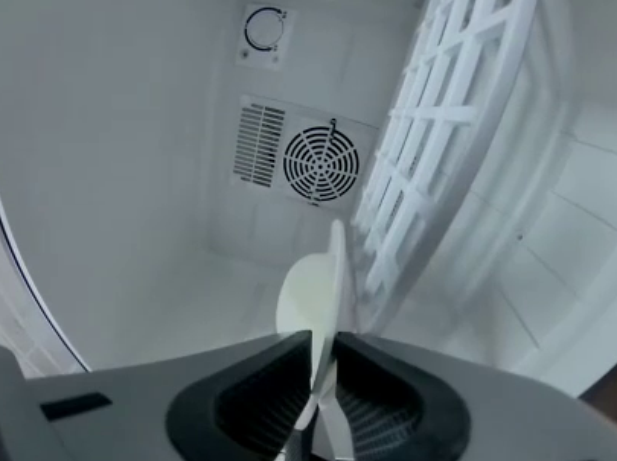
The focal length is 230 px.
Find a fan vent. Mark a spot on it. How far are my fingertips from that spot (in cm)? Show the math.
Where the fingertips would meet: at (315, 331), depth ~ 10.7 cm
Fan vent: at (320, 155), depth ~ 23.4 cm
Ahead = object depth - fingertip depth = 23.4 - 10.7 = 12.7 cm
Right of the fingertips ~ -0.2 cm
Down from the fingertips ~ -12.3 cm
Distance = sqrt(ahead**2 + right**2 + down**2) = sqrt(12.7**2 + (-0.2)**2 + (-12.3)**2) = 17.7 cm
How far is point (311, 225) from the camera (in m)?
0.282
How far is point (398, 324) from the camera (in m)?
0.306
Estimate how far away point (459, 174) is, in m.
0.073
